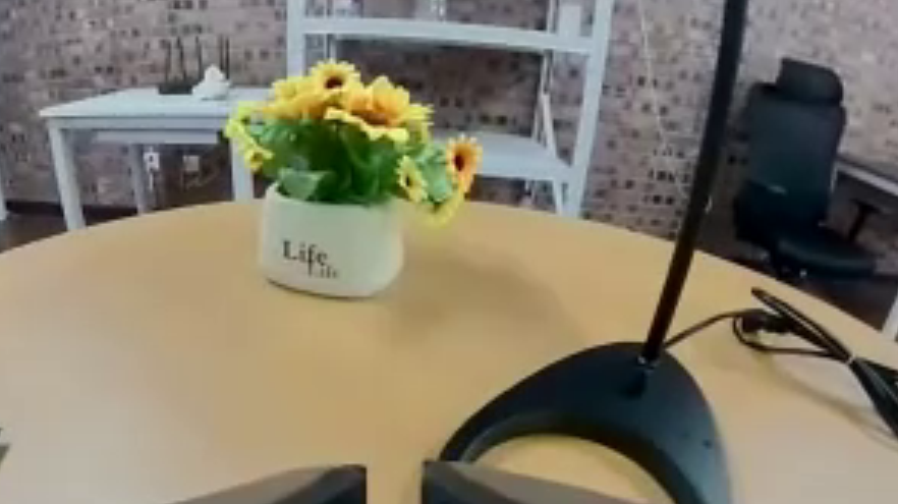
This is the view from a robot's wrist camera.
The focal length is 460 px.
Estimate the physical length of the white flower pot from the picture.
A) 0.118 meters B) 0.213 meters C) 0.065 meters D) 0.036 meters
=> A)
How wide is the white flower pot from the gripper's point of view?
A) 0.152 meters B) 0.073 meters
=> B)
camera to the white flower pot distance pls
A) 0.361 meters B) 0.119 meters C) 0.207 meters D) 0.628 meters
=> A)
